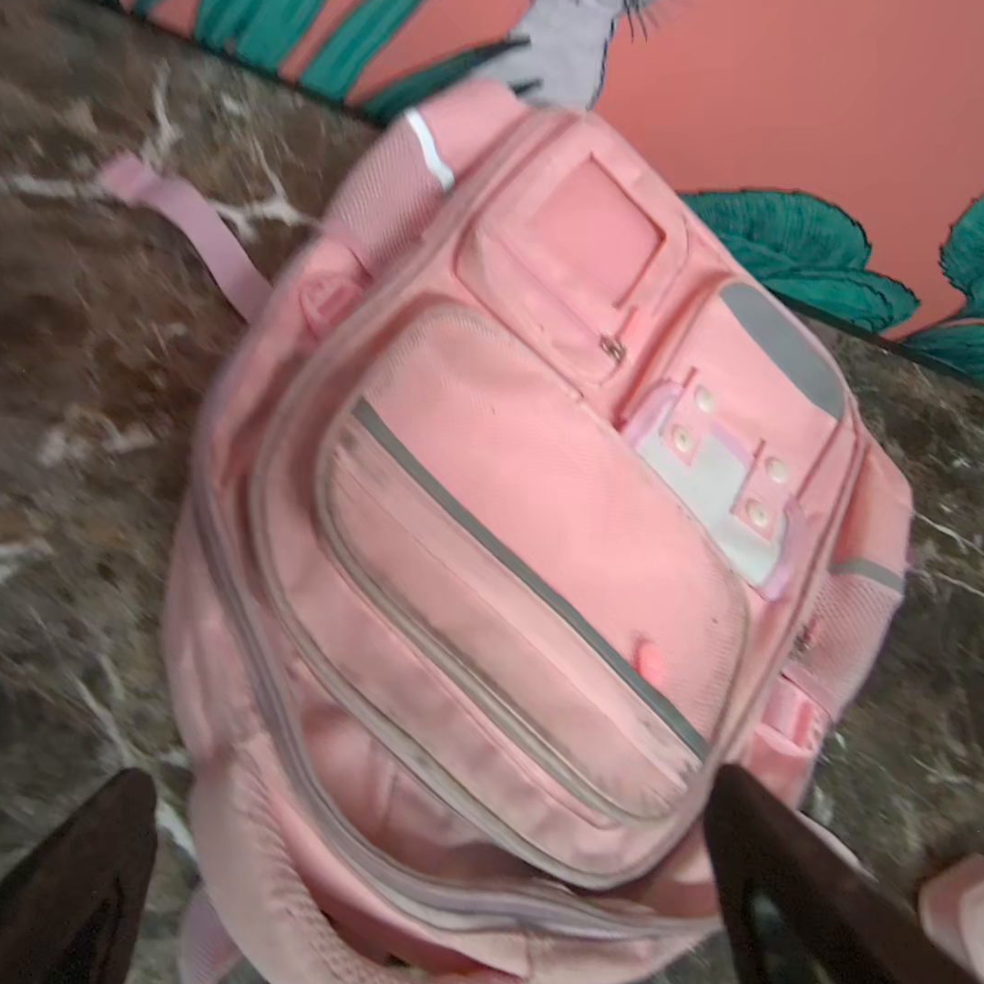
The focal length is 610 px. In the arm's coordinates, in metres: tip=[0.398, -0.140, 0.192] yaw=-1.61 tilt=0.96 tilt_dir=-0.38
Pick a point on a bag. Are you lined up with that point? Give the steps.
Bag: at (535, 583)
Where the gripper would land if lowered vertically: (244, 769)
Offset right in the image ≈ 0.112 m
Offset up in the image ≈ 0.064 m
Image right, in the arm's axes = (cos(yaw), sin(yaw)) = (cos(-1.61), sin(-1.61)) = (-0.039, -0.999)
Image up, in the arm's axes = (-sin(yaw), cos(yaw)) = (0.999, -0.039)
Move = offset right * image right + offset up * image up = 0.112 * (-0.039, -0.999) + 0.064 * (0.999, -0.039) = (0.060, -0.114) m
New position = tip + move = (0.398, -0.140) + (0.060, -0.114) = (0.458, -0.254) m
Length of the move = sqrt(0.060^2 + (-0.114)^2) = 0.129 m
Lined up (within 0.02 m)? 0.129 >= 0.02, so no
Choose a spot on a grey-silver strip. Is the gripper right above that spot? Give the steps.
Grey-silver strip: at (364, 412)
Where the gripper would land if lowered vertically: (244, 769)
Offset right in the image ≈ 0.033 m
Offset up in the image ≈ 0.124 m
Image right, in the arm's axes = (cos(yaw), sin(yaw)) = (cos(-1.61), sin(-1.61)) = (-0.039, -0.999)
Image up, in the arm's axes = (-sin(yaw), cos(yaw)) = (0.999, -0.039)
Move = offset right * image right + offset up * image up = 0.033 * (-0.039, -0.999) + 0.124 * (0.999, -0.039) = (0.123, -0.038) m
New position = tip + move = (0.398, -0.140) + (0.123, -0.038) = (0.521, -0.178) m
Length of the move = sqrt(0.123^2 + (-0.038)^2) = 0.129 m
Lined up (within 0.02 m)? 0.129 >= 0.02, so no
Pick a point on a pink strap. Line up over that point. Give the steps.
Pink strap: at (128, 177)
Where the gripper would land if lowered vertically: (244, 769)
Offset right in the image ≈ -0.076 m
Offset up in the image ≈ 0.246 m
Image right, in the arm's axes = (cos(yaw), sin(yaw)) = (cos(-1.61), sin(-1.61)) = (-0.039, -0.999)
Image up, in the arm's axes = (-sin(yaw), cos(yaw)) = (0.999, -0.039)
Move = offset right * image right + offset up * image up = -0.076 * (-0.039, -0.999) + 0.246 * (0.999, -0.039) = (0.249, 0.066) m
New position = tip + move = (0.398, -0.140) + (0.249, 0.066) = (0.647, -0.074) m
Length of the move = sqrt(0.249^2 + 0.066^2) = 0.258 m
Lined up before the move (within 0.02 m)? 0.258 >= 0.02, so no
